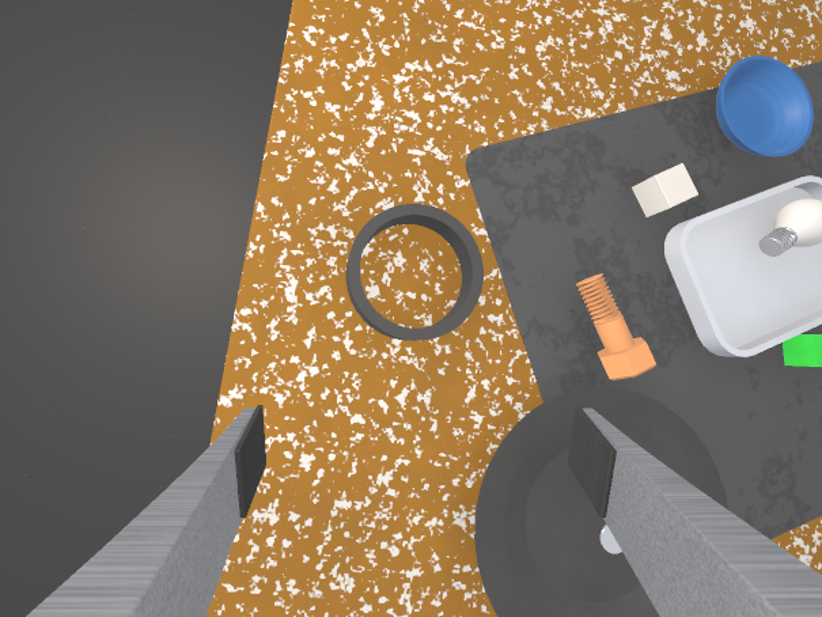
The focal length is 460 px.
The block located at x=665, y=190 sideways from the fingers: how far? In cm, please. Leave out the unit. Use signs: + is right. +19.6
In the wrist camera image, what side-to-side and up-down translation aligns the tool tip with the plate located at x=557, y=521? In cm, please. Leave out the unit. Positive means right and down. +11.1, +16.9
Along the gripper's pointing direction, would the block located at x=803, y=351 lie beyond a 10 centimetres advance? (yes/no) Yes.
How far into the scene is the bolt, counting from the camera? In cm, please. Leave out the unit. 31.8
Horizontal alignment with the roll of tape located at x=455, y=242 requires moving which way, left or right? right
would 11 centimetres of forward travel leave the gripper short of the bulb
(yes/no) Yes.
